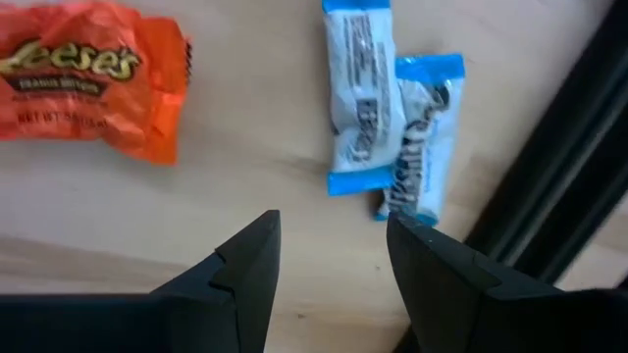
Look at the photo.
Operator: If this photo were flipped left to right, would the black frame rail at [549, 186] appear to the right or left of the orange candy at [93, 73]?
A: left
B: right
Robot: A
Operator: Reading the objects left to right like words in a sentence, does the black frame rail at [549, 186] come before or after the orange candy at [93, 73]?
A: after
B: before
Robot: A
